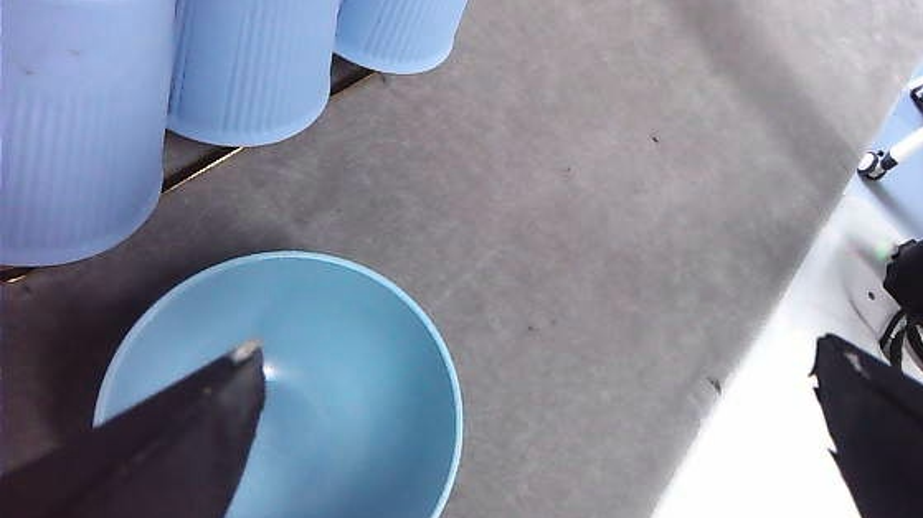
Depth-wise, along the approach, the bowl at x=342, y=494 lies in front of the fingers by 12.5 cm.
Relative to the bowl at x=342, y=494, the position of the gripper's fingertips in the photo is higher.
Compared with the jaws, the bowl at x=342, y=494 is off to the left.
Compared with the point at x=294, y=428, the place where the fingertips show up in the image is higher.
